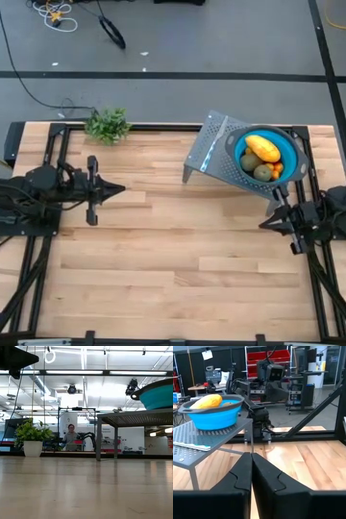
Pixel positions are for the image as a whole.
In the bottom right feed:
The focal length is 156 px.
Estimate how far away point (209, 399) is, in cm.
47.9
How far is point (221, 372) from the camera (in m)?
3.718
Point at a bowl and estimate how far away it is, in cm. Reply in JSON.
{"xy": [213, 415], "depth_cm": 42.8}
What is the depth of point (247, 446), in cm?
70.4
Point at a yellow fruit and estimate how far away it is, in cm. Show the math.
Pixel: (206, 401)
Endpoints: (194, 403), (222, 399)
Size in the image = √((222 - 194)² + (403 - 399)²) = 28 px
Actual size ≈ 8.9 cm
Distance = focal length × actual size / size in the image = 156 × 8.9 / 28 = 49.6 cm
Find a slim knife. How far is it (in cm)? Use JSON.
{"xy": [180, 444], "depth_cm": 39.5}
